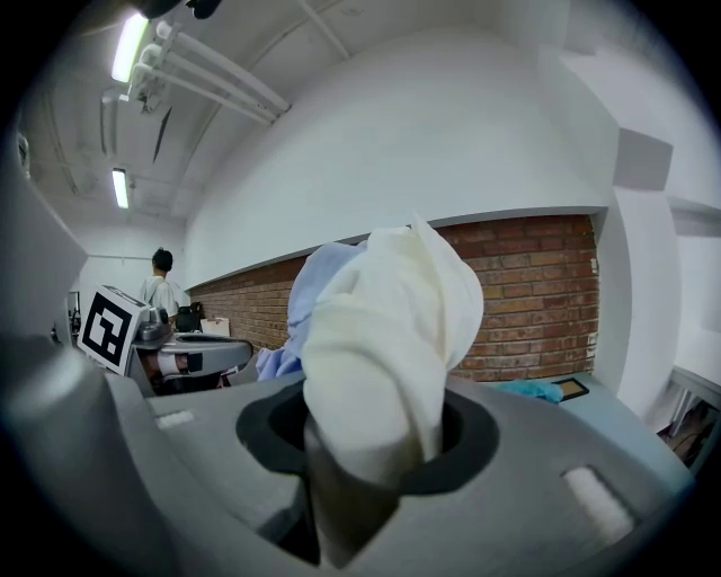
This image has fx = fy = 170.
**Work out how far the surface at column 279, row 254 is from the camera's viewpoint.**
0.950 m

**The surface at column 499, row 233 is how far from the surface at column 279, row 254?**
1.116 m

**What's the distance to the surface at column 261, row 259 from the camera position?**
1.047 m

